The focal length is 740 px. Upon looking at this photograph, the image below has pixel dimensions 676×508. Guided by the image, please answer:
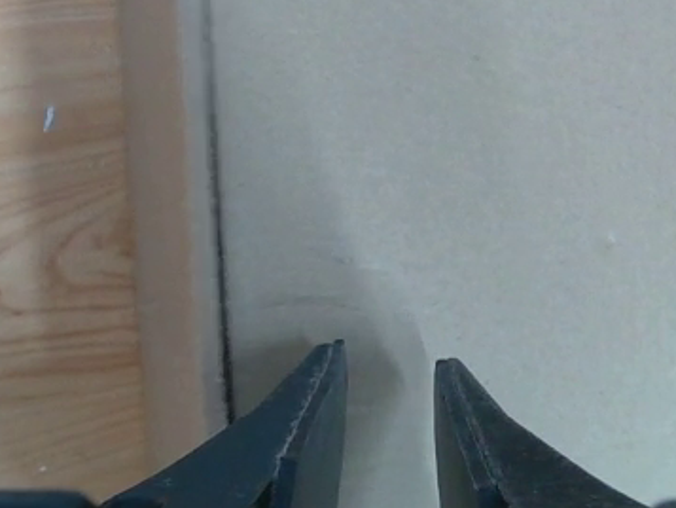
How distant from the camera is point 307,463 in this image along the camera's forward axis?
9.7cm

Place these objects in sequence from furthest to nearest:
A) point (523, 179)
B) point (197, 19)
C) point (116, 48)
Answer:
point (116, 48)
point (523, 179)
point (197, 19)

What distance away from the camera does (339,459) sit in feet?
0.489

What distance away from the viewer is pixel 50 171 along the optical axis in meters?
0.189

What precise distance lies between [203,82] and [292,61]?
2.0cm

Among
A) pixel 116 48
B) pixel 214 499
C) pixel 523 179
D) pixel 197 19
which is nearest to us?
pixel 214 499

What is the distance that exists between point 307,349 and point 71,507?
11.4cm

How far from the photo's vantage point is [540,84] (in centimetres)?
18.3

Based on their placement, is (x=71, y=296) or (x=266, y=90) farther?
(x=71, y=296)

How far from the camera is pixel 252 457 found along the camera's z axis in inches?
3.54

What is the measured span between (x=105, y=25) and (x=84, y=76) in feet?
0.050

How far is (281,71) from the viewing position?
154mm

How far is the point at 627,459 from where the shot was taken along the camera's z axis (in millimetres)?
183

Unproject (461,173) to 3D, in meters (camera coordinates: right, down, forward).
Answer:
(0.028, -0.019, 0.170)

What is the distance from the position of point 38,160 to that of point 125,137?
22 mm

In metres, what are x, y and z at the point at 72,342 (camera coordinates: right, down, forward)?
(-0.066, 0.022, 0.188)

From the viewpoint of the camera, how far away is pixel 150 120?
0.563 ft

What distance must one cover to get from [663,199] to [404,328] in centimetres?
8.9

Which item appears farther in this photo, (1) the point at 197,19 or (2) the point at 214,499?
(1) the point at 197,19

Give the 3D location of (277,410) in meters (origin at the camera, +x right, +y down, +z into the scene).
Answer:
(-0.009, 0.023, 0.108)

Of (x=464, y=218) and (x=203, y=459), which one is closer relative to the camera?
(x=203, y=459)

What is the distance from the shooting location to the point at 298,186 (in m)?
0.153

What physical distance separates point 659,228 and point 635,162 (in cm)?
1.9
